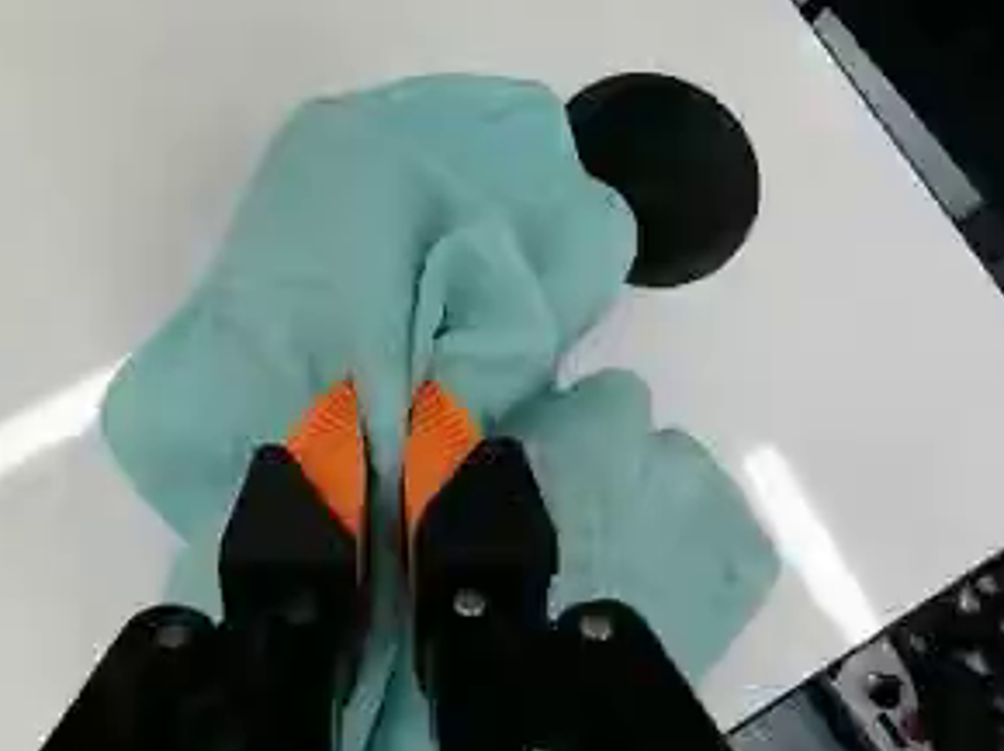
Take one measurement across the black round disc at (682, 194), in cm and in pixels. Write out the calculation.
Actual size: about 8.8 cm
Endpoints: (633, 74), (715, 272)
Size in pixels = sqrt((715 - 633)^2 + (272 - 74)^2) = 214 px
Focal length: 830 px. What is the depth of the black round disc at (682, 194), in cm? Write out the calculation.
Distance = focal length * actual size / size in pixels = 830 * 8.8 / 214 = 34.1 cm
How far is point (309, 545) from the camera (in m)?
0.13
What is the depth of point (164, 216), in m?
0.33
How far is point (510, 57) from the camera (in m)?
0.34
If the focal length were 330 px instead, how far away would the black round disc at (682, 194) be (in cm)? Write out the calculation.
Distance = focal length * actual size / size in pixels = 330 * 8.8 / 214 = 13.6 cm
